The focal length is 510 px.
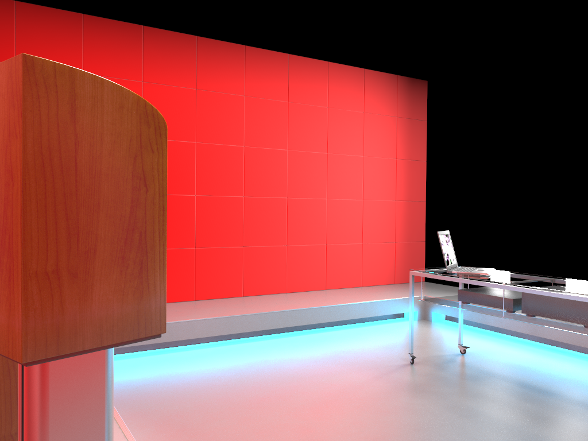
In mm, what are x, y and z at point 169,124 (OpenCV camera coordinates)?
(-1141, -883, 4673)

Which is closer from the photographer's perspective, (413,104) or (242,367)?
(242,367)

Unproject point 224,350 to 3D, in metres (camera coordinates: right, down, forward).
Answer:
(-0.55, 1.03, 4.03)

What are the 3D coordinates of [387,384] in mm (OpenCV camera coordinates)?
(602, 1051, 3265)

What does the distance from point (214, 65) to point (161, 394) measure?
3.13m

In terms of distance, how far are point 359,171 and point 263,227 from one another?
4.50 ft

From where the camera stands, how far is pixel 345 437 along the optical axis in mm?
2489

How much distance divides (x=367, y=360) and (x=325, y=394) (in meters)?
0.80

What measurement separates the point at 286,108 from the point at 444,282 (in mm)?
2789

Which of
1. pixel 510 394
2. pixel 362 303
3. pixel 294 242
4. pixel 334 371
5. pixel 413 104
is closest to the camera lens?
pixel 510 394

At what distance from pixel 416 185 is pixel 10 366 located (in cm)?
560

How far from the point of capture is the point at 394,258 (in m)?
6.10

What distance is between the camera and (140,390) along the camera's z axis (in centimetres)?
312

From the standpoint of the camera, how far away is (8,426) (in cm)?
113

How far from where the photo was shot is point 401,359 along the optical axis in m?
3.82

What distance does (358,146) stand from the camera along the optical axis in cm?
579

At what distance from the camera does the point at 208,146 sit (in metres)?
4.87

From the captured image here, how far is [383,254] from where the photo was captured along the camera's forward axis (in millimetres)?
6005

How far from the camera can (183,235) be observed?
476 centimetres

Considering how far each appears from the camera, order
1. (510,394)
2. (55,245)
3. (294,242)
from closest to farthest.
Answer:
(55,245) < (510,394) < (294,242)

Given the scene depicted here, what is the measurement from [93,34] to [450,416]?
399 cm

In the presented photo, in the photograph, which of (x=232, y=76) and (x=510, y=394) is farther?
(x=232, y=76)

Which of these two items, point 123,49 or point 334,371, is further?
point 123,49
